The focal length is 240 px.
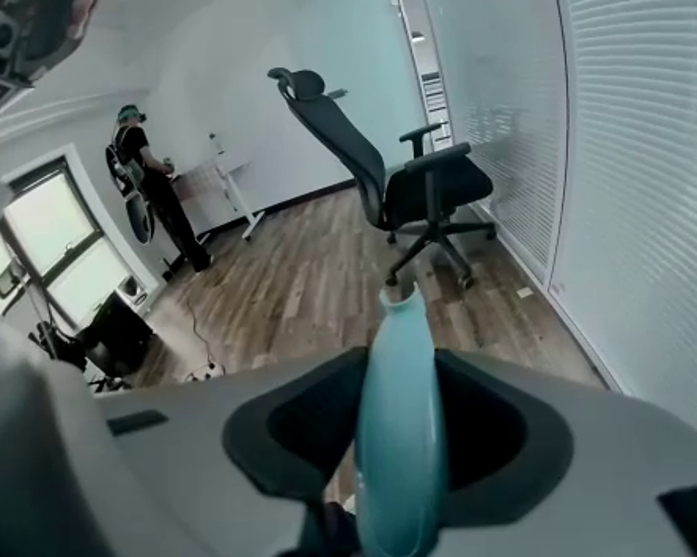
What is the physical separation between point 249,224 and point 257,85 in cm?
161.9

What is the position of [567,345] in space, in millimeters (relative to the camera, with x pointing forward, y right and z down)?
(621, 755, 281)

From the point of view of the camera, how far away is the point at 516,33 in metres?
0.366

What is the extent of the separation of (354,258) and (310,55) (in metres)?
2.043

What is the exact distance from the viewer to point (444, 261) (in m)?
1.211

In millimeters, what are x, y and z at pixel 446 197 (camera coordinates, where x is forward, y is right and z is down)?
(847, 384, -322)

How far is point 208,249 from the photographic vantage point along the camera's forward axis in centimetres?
286.1

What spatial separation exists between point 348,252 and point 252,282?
79.3cm

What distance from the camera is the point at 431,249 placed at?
1333 mm

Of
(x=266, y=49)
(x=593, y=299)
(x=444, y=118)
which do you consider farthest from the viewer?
(x=444, y=118)

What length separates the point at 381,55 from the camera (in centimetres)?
165.0

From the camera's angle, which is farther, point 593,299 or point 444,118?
point 444,118

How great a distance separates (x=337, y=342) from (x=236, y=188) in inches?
88.13

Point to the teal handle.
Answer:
[400,441]

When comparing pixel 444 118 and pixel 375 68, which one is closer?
pixel 375 68

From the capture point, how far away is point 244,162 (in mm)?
2415

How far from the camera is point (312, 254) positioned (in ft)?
6.048

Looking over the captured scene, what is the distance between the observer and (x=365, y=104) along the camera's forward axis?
6.517 feet
